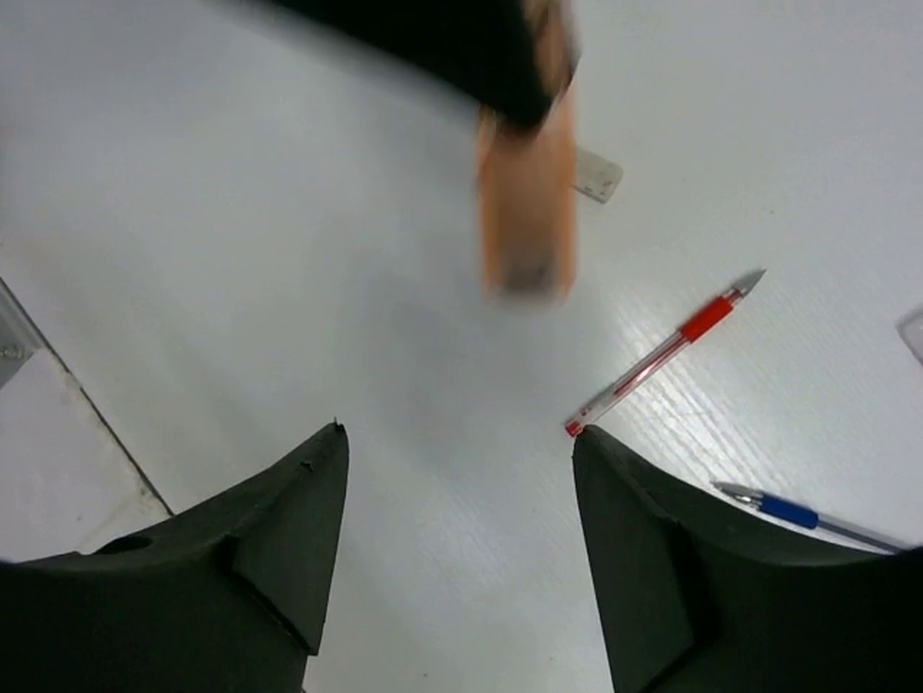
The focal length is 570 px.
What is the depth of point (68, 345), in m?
0.396
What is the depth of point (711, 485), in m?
0.317
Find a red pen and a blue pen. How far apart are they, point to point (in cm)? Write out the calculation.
Red pen: pixel (723, 303), depth ≈ 30.6 cm
Blue pen: pixel (767, 504), depth ≈ 30.7 cm
Offset across the image ≈ 11.2 cm
Depth offset = 30.7 - 30.6 = 0.1 cm
Distance = √(offset across the image² + depth offset²) = √(11.2² + 0.1²) = 11.2 cm
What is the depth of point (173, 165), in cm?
37.4
